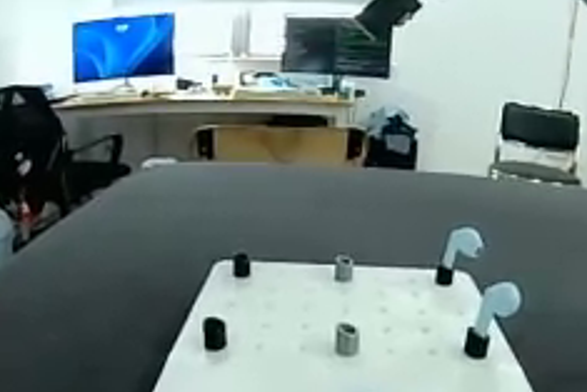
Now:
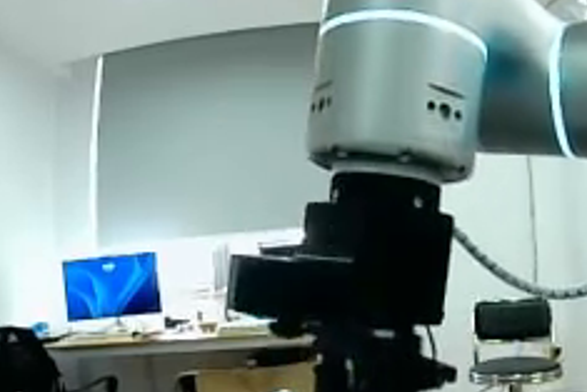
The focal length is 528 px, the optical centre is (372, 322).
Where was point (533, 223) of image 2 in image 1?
[570, 45]
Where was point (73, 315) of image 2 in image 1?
[80, 77]
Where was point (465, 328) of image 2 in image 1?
[491, 127]
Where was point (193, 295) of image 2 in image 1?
[209, 59]
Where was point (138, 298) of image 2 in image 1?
[151, 59]
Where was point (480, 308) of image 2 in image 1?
[509, 109]
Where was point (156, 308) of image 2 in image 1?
[168, 70]
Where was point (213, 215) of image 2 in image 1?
out of view
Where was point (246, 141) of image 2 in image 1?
out of view
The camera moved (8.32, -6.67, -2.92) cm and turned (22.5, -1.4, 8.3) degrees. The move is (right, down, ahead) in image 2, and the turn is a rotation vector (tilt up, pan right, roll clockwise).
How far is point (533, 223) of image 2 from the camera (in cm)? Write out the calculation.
In image 1: (570, 45)
Lens distortion: too large to triangulate
Estimated depth ≈ 288.8 cm
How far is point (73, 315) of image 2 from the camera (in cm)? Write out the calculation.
In image 1: (80, 77)
Lens distortion: too large to triangulate
Estimated depth ≈ 259.6 cm
